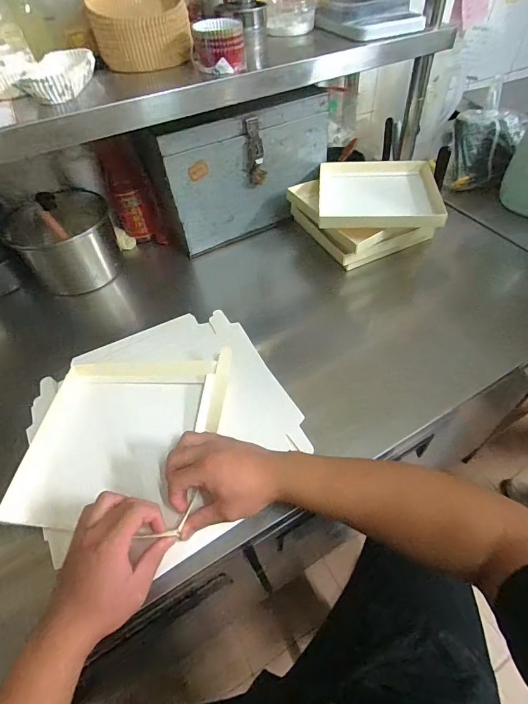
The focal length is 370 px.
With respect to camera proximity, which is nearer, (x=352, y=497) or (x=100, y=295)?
(x=352, y=497)

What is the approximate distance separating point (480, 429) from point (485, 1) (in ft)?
3.993

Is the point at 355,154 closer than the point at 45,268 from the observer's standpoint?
No

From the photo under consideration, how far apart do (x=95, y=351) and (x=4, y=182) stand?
1.289 feet

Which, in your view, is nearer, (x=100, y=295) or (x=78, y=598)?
(x=78, y=598)

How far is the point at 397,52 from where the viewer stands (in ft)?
2.310

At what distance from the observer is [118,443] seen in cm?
52.6

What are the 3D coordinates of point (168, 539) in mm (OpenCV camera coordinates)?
(-108, 210, 433)

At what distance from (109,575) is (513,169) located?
105.7cm

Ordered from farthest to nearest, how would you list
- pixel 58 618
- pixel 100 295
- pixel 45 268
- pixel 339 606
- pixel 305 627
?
pixel 305 627 → pixel 100 295 → pixel 45 268 → pixel 339 606 → pixel 58 618

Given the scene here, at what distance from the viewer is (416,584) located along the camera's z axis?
0.573 m

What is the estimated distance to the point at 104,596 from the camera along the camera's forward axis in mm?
363

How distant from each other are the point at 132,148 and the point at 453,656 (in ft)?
3.303

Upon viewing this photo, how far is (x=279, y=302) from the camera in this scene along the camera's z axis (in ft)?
3.364

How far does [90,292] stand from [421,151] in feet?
3.039

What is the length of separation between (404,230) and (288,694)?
2.464ft

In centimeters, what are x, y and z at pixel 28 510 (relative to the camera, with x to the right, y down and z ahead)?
(-28.3, 19.0, 46.8)

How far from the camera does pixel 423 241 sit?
0.755 meters

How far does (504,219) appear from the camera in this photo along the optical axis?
34.32 inches

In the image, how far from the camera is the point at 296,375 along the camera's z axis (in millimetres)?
1132

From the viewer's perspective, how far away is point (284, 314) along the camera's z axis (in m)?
1.048

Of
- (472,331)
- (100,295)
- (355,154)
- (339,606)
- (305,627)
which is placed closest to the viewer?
(339,606)

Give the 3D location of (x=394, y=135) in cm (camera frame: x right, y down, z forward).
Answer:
(32.2, -53.7, 88.8)
